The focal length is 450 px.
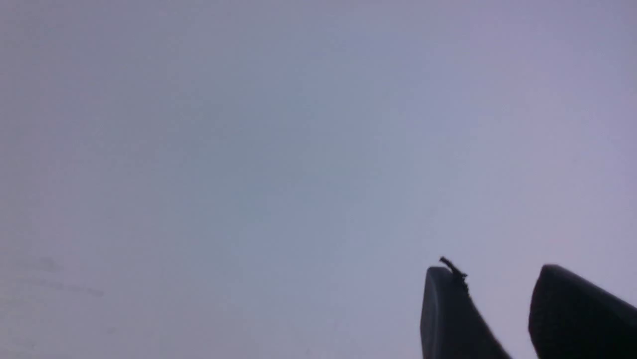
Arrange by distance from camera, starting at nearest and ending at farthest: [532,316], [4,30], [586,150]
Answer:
[532,316] < [4,30] < [586,150]

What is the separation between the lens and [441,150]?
332 millimetres

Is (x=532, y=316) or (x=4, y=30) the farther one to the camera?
(x=4, y=30)

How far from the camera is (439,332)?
90mm

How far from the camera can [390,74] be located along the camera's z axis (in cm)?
32.1

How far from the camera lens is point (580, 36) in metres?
0.334

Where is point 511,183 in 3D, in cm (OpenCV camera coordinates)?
(14.4, -0.1, 34.1)

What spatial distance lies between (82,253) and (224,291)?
0.325ft

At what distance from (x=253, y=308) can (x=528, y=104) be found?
252mm

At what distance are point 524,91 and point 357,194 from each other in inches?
5.73

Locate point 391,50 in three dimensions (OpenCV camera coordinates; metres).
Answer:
(0.050, -0.095, 0.319)

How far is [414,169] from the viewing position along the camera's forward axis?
331mm

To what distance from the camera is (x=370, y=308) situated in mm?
337

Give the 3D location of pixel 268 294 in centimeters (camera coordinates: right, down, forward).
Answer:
(-3.8, 7.9, 32.7)

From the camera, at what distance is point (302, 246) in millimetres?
326

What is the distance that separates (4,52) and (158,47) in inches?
3.77

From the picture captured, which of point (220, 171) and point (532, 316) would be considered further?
point (220, 171)

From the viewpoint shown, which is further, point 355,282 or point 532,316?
point 355,282

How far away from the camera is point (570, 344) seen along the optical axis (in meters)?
0.097

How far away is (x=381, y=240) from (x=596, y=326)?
24.4 cm

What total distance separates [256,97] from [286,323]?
0.164 meters

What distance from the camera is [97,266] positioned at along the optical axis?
310 millimetres

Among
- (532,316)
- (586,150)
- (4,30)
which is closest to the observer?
(532,316)
